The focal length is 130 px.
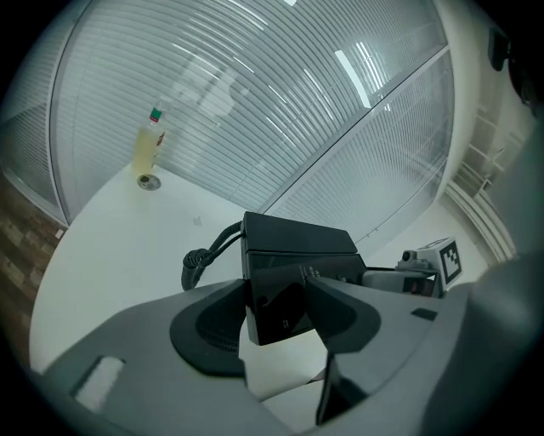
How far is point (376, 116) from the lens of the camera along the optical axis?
354 mm

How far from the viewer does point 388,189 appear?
700 mm

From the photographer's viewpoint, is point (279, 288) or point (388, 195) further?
point (388, 195)

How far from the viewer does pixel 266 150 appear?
417mm

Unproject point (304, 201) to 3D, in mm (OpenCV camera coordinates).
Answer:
(156, -79, 618)

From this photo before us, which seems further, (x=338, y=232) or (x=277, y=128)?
(x=277, y=128)

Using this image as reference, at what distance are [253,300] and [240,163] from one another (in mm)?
440

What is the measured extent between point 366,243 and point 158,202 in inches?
65.06

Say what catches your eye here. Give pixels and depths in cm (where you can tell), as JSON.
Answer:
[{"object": "telephone", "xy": [293, 256], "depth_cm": 10.8}, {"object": "black coiled cord", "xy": [205, 256]}]

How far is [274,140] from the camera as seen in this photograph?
39.8 cm

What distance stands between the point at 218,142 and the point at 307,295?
0.450 metres

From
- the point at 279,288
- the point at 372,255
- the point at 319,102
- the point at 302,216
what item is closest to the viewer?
the point at 279,288

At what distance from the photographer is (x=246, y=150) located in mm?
401

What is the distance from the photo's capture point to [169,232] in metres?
0.238

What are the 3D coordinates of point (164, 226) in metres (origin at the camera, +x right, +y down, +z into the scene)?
(-0.242, 0.019, 0.236)

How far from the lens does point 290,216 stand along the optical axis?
2.207 feet

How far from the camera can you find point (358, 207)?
759 mm

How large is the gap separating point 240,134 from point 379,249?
198.2 centimetres
